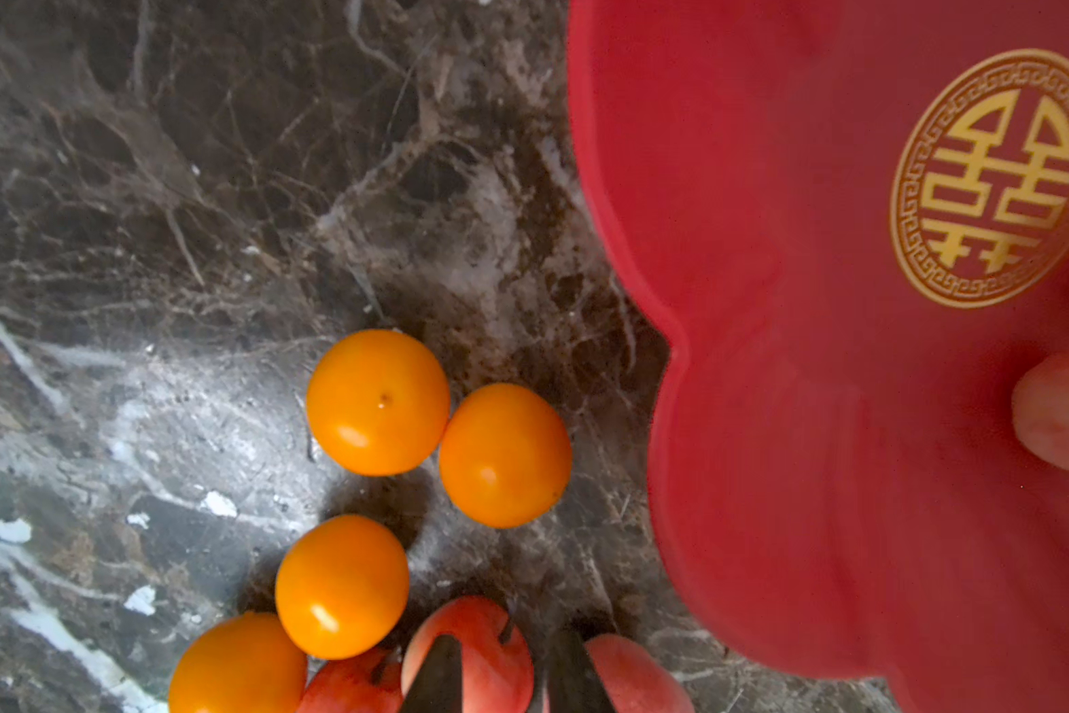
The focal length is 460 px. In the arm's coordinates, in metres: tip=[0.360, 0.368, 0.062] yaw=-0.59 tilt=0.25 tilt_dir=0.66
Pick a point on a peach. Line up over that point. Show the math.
Peach: at (471, 618)
Where the gripper would land: (494, 537)
Error right in the image ≈ -0.007 m
Error up in the image ≈ -0.014 m
Image right, in the arm's axes = (cos(yaw), sin(yaw)) = (cos(-0.59), sin(-0.59)) = (0.831, -0.556)
Image up, in the arm's axes = (-sin(yaw), cos(yaw)) = (0.556, 0.831)
Move = error right · image right + error up · image up = -0.007 · (0.831, -0.556) + (-0.014) · (0.556, 0.831) = (-0.014, -0.008) m
Target = tip + move = (0.360, 0.368) + (-0.014, -0.008) = (0.346, 0.360) m
Distance to move = √((-0.014)² + (-0.008)²) = 0.016 m
Lined up already (within 0.02 m)? 0.016 < 0.02, so yes
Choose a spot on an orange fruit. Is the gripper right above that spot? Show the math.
Orange fruit: at (376, 392)
Where the gripper would land: (494, 537)
Error right in the image ≈ -0.027 m
Error up in the image ≈ 0.049 m
Image right, in the arm's axes = (cos(yaw), sin(yaw)) = (cos(-0.59), sin(-0.59)) = (0.831, -0.556)
Image up, in the arm's axes = (-sin(yaw), cos(yaw)) = (0.556, 0.831)
Move = error right · image right + error up · image up = -0.027 · (0.831, -0.556) + 0.049 · (0.556, 0.831) = (0.005, 0.056) m
Target = tip + move = (0.360, 0.368) + (0.005, 0.056) = (0.365, 0.424) m
Distance to move = √(0.005² + 0.056²) = 0.056 m
Lined up (within 0.02 m)? 0.056 ≥ 0.02, so no
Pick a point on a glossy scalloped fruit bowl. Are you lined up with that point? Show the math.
Glossy scalloped fruit bowl: at (874, 542)
Where the gripper would land: (494, 537)
Error right in the image ≈ 0.095 m
Error up in the image ≈ 0.012 m
Image right, in the arm's axes = (cos(yaw), sin(yaw)) = (cos(-0.59), sin(-0.59)) = (0.831, -0.556)
Image up, in the arm's axes = (-sin(yaw), cos(yaw)) = (0.556, 0.831)
Move = error right · image right + error up · image up = 0.095 · (0.831, -0.556) + 0.012 · (0.556, 0.831) = (0.086, -0.043) m
Target = tip + move = (0.360, 0.368) + (0.086, -0.043) = (0.446, 0.325) m
Distance to move = √(0.086² + (-0.043)²) = 0.096 m
Lined up (within 0.02 m)? 0.096 ≥ 0.02, so no
